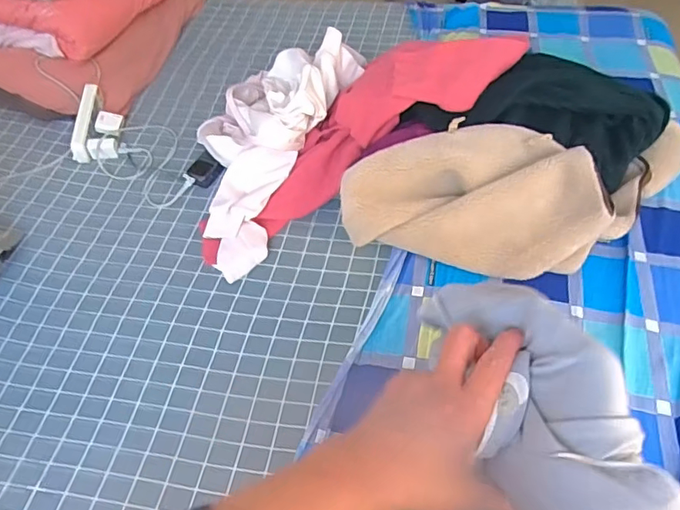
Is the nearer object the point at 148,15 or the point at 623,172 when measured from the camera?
the point at 623,172

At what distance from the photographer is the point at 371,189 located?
973 mm

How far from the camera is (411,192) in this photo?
97.1cm

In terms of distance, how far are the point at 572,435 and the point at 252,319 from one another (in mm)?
748

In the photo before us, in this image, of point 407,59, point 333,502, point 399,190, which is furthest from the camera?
point 407,59

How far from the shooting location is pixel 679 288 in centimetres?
95.0

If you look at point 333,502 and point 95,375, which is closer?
point 333,502

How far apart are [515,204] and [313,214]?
1.350 ft

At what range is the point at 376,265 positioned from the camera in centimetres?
102.9

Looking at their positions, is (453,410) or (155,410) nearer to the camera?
(453,410)

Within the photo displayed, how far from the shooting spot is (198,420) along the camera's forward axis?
868 millimetres

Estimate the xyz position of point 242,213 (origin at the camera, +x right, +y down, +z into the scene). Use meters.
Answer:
(-0.199, -0.084, 1.069)

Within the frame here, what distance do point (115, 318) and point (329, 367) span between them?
1.383 ft

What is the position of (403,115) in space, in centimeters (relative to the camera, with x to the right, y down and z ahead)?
(13.3, -29.0, 108.5)

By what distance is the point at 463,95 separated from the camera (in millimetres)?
1018

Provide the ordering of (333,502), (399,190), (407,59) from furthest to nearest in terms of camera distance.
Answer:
(407,59) > (399,190) > (333,502)

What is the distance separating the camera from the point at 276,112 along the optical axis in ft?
3.498

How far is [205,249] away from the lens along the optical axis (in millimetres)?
1046

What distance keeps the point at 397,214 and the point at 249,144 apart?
15.01 inches

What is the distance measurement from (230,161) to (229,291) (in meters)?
0.319

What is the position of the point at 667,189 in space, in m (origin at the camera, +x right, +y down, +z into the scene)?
(0.689, -0.137, 1.089)

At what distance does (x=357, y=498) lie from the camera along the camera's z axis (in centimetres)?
29.3

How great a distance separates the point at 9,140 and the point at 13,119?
90 mm
